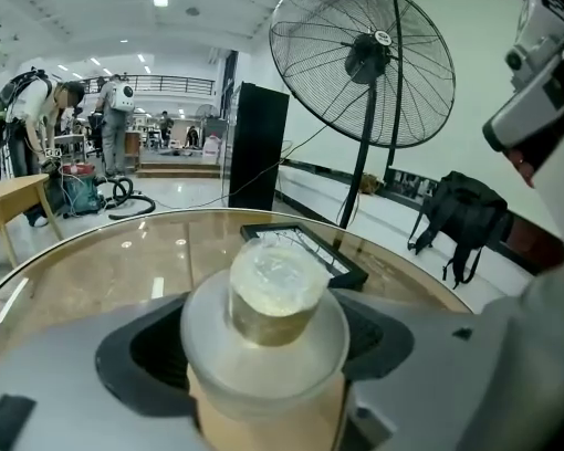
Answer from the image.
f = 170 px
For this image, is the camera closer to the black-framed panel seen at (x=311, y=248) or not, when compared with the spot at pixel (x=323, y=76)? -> yes
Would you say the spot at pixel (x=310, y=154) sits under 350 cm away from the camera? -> yes
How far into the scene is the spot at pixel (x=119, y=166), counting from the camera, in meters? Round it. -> Close to 1.87 m.
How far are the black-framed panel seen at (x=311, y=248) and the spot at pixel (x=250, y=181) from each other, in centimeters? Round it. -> Best guess: 116 cm.
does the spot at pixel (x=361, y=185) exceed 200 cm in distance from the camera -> no
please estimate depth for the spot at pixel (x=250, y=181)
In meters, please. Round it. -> 1.30 m, roughly.
